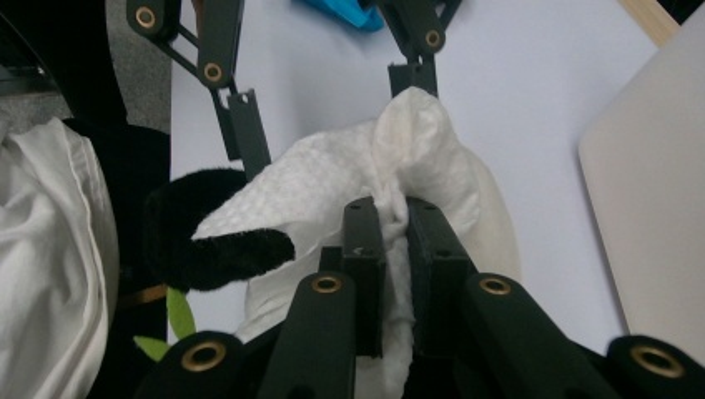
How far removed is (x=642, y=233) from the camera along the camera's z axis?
0.23 meters

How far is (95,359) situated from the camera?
0.27 metres

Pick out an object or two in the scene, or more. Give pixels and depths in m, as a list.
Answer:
- white textured wipe (333, 187): 0.099 m

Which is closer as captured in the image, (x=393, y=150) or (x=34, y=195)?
(x=393, y=150)

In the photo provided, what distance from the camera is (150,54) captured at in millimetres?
1248

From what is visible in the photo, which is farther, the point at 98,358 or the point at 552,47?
the point at 552,47

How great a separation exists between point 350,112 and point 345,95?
0.02 m

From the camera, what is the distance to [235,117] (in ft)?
0.39

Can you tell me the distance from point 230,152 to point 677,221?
9.63 inches

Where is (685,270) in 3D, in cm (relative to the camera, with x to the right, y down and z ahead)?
(18.6, 4.0, 20.0)

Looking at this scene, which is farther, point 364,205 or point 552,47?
point 552,47

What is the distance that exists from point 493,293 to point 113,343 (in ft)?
1.11

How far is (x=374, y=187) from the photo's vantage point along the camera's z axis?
0.10 meters

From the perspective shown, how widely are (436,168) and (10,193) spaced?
1.061 ft

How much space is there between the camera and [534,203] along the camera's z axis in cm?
28.7

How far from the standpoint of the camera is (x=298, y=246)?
0.10 meters

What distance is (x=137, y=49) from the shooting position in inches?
49.35

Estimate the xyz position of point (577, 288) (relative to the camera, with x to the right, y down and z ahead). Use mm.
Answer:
(161, 64, 257)
